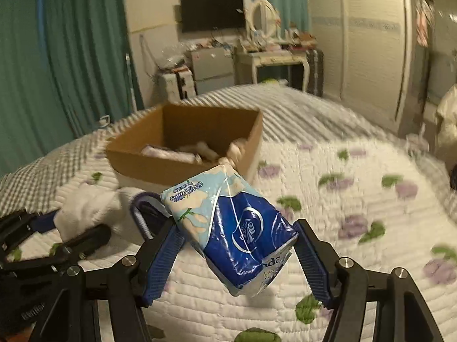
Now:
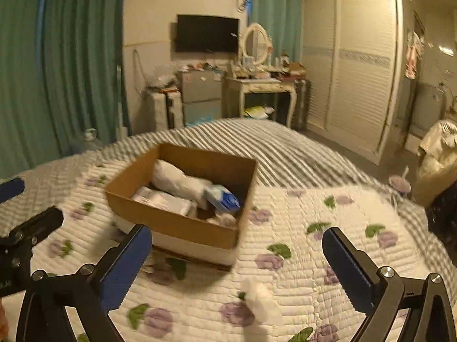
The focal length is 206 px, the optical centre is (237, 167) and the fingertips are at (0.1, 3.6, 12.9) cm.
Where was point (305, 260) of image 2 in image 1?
[317, 212]
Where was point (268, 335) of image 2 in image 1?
[274, 296]
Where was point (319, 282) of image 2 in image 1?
[333, 237]
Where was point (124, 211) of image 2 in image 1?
[126, 168]
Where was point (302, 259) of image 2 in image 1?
[313, 211]
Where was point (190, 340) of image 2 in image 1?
[187, 300]
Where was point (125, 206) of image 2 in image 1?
[128, 162]
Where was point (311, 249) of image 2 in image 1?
[324, 200]
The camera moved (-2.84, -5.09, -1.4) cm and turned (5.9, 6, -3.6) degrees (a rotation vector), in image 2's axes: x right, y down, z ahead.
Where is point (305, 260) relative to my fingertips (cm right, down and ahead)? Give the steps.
In image 1: (317, 212)
Lens distortion: too large to triangulate
Depth by eye ≈ 29.5 cm
Right of the camera ≈ 11.0 cm
Down from the camera ≈ 15.1 cm
Offset = (right, down, depth) - fingertips = (11.0, 15.1, 29.5) - (0.1, 3.6, 12.9) = (10.9, 11.5, 16.6) cm
Between the fingers? no
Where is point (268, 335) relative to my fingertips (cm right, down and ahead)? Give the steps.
In image 1: (274, 296)
Lens distortion: too large to triangulate
Depth by eye ≈ 19.7 cm
Right of the camera ≈ 4.0 cm
Down from the camera ≈ 21.8 cm
Offset = (right, down, depth) - fingertips = (4.0, 21.8, 19.7) - (0.1, 3.6, 12.9) = (3.9, 18.2, 6.8) cm
Between the fingers? no
